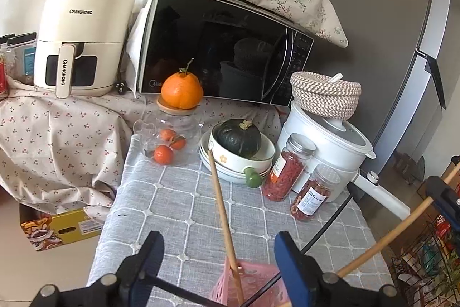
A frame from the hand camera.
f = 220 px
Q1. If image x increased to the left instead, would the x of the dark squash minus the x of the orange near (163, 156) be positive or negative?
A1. Negative.

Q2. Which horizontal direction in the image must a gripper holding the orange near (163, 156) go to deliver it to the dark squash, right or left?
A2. Right.

